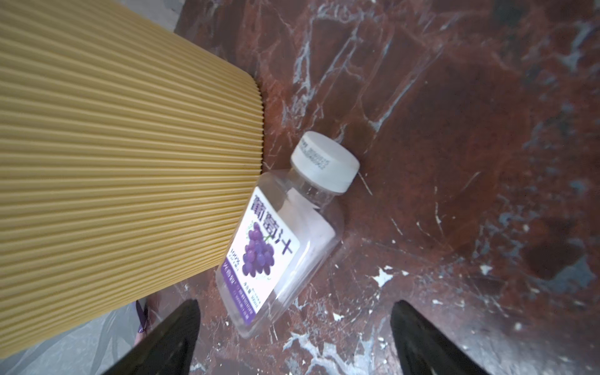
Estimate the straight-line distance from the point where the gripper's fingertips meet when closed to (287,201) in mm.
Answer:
55

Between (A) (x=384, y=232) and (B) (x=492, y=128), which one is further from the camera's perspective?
(A) (x=384, y=232)

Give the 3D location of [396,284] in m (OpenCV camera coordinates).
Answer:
(0.064, 0.055, 0.131)

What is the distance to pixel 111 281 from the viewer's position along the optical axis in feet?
0.440

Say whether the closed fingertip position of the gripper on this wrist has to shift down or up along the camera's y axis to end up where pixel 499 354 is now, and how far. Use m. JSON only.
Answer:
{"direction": "down", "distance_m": 0.023}

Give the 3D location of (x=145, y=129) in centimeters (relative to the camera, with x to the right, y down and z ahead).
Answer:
(-9.0, -3.4, 12.9)

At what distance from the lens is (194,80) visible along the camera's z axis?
154mm

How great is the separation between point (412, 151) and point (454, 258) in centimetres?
5.8

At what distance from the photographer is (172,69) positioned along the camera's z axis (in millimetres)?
143

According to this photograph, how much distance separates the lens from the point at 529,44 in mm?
90

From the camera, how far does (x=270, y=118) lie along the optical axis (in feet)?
0.653

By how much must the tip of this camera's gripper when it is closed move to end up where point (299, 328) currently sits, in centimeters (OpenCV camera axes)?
(0.7, 6.4, 9.1)

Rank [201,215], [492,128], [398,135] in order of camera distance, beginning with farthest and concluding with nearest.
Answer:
[201,215], [398,135], [492,128]

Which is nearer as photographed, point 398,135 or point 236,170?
point 398,135

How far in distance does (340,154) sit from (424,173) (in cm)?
4.8

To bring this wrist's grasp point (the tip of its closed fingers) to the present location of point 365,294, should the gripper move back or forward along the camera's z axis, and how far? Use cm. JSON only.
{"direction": "forward", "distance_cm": 5.0}

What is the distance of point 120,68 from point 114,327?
75.8 centimetres

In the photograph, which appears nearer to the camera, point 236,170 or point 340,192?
point 340,192

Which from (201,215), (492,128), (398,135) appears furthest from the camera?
(201,215)

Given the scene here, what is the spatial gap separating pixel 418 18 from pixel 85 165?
0.637ft

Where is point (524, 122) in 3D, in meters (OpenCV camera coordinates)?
(0.102, -0.027, 0.092)

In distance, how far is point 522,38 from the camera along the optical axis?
9.2cm

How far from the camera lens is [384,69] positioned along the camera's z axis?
130mm

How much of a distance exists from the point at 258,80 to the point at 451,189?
18.3cm

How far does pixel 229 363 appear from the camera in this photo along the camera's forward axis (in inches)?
10.54

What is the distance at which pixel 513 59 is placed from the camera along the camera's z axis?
3.69 inches

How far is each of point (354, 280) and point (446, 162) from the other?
0.091 m
